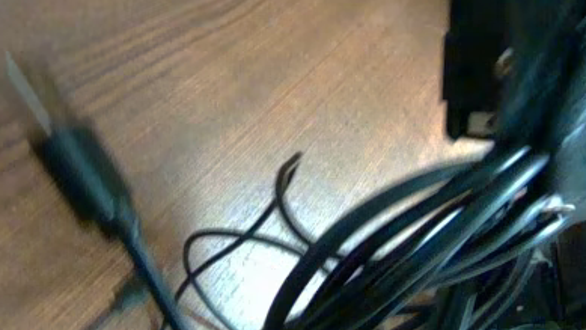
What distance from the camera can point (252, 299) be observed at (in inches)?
12.33

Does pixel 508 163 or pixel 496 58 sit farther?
pixel 496 58

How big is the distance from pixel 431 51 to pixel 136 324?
21.12 inches

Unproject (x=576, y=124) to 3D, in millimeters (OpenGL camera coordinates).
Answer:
(63, 9, -114)

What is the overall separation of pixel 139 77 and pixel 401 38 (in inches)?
15.08

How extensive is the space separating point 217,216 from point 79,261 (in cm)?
9.7

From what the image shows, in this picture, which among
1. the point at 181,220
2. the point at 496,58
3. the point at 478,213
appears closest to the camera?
the point at 478,213

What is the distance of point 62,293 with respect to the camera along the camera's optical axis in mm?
234

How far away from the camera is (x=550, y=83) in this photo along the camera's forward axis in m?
0.116

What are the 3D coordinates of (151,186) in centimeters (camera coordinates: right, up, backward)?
(-8.6, -1.3, -29.3)

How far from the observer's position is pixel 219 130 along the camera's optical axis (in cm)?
34.8

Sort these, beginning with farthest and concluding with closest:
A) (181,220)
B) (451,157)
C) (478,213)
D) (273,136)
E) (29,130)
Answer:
(451,157), (273,136), (181,220), (29,130), (478,213)

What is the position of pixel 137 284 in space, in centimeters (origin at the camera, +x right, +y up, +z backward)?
(-8.6, -6.6, -26.2)

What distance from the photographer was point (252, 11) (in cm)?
42.5

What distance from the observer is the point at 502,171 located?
0.114 meters

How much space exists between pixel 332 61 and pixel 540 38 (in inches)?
14.52

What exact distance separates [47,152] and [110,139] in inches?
1.54

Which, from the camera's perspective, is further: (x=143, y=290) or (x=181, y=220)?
(x=181, y=220)

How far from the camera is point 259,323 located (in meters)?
0.310

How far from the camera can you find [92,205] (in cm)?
26.1

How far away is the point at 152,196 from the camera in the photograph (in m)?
0.291

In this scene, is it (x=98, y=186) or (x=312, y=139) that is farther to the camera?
(x=312, y=139)

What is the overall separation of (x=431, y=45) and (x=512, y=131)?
0.586 m
